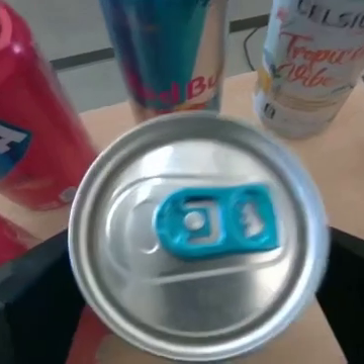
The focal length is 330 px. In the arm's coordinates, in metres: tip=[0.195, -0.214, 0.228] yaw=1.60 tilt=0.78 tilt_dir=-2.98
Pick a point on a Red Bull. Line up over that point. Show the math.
Red Bull: pixel (161, 61)
Where the gripper would land: (206, 238)
Offset right in the image: about -0.016 m
Offset up in the image: about 0.070 m
Image right, in the arm's axes = (cos(yaw), sin(yaw)) = (cos(1.60), sin(1.60)) = (-0.029, 1.000)
Image up, in the arm's axes = (-sin(yaw), cos(yaw)) = (-1.000, -0.029)
Move = offset right * image right + offset up * image up = -0.016 * (-0.029, 1.000) + 0.070 * (-1.000, -0.029) = (-0.070, -0.018) m
Goal = tip + move = (0.195, -0.214) + (-0.070, -0.018) = (0.125, -0.232) m
Distance to move = sqrt((-0.070)^2 + (-0.018)^2) = 0.072 m
Lined up before moving (within 0.02 m)? 0.072 >= 0.02, so no
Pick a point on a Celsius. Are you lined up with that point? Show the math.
Celsius: pixel (317, 61)
Where the gripper would land: (206, 238)
Offset right in the image: about 0.056 m
Offset up in the image: about 0.091 m
Image right, in the arm's axes = (cos(yaw), sin(yaw)) = (cos(1.60), sin(1.60)) = (-0.029, 1.000)
Image up, in the arm's axes = (-sin(yaw), cos(yaw)) = (-1.000, -0.029)
Move = offset right * image right + offset up * image up = 0.056 * (-0.029, 1.000) + 0.091 * (-1.000, -0.029) = (-0.093, 0.053) m
Goal = tip + move = (0.195, -0.214) + (-0.093, 0.053) = (0.102, -0.161) m
Distance to move = sqrt((-0.093)^2 + 0.053^2) = 0.107 m
Lined up (within 0.02 m)? 0.107 >= 0.02, so no
